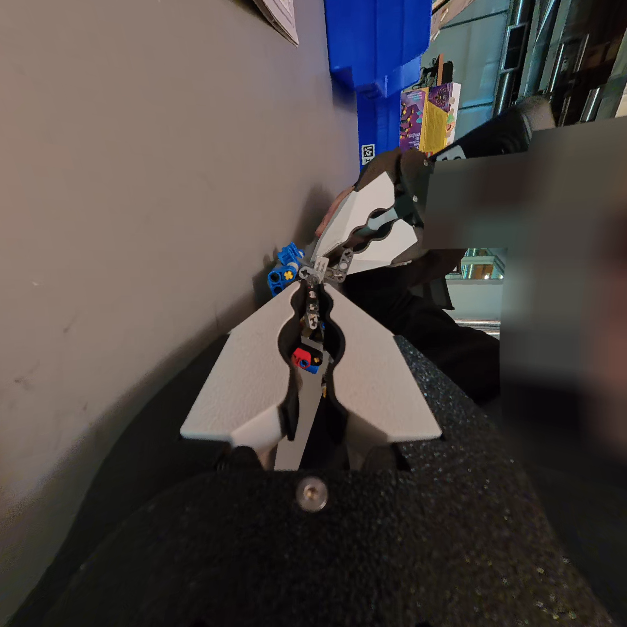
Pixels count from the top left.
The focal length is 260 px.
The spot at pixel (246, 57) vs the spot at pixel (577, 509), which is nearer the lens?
the spot at pixel (246, 57)
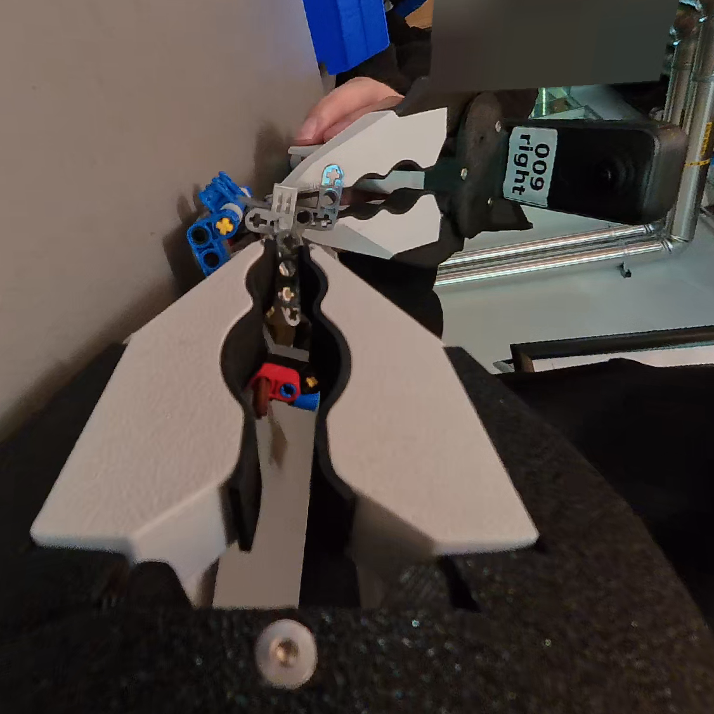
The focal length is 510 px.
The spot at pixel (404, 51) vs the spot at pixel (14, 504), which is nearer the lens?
the spot at pixel (14, 504)
